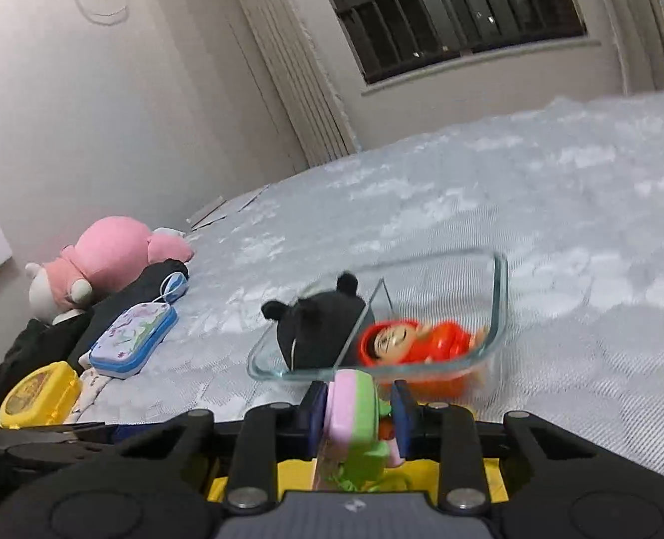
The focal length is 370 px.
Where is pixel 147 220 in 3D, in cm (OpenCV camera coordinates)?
(-69.1, -19.3, 126.6)

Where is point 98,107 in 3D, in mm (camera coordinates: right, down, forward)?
(-880, -624, 1095)

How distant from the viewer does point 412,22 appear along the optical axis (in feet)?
5.898

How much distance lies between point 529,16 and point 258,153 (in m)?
1.762

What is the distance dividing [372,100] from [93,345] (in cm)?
198.4

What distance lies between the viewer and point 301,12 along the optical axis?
1.866 meters

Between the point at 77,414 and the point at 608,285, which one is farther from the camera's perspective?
the point at 77,414

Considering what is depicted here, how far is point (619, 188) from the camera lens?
1.243 ft

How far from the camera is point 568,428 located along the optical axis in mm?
169

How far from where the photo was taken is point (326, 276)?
0.487 m

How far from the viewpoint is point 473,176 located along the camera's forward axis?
24.58 inches

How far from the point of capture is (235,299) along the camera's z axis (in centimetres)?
55.1

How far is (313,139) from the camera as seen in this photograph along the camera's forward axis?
7.149 feet

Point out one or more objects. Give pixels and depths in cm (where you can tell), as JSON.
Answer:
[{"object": "doll", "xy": [420, 342], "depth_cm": 23.1}, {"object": "yellow container", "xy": [422, 474]}, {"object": "small yellow box", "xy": [39, 395]}, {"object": "blue-rimmed case", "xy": [132, 337], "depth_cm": 50.5}, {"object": "dish", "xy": [500, 295], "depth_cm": 22.0}, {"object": "pink plush", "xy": [105, 260], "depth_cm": 80.8}]

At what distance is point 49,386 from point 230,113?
1.678 metres

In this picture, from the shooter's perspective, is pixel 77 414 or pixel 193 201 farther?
pixel 193 201

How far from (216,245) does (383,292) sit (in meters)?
0.704
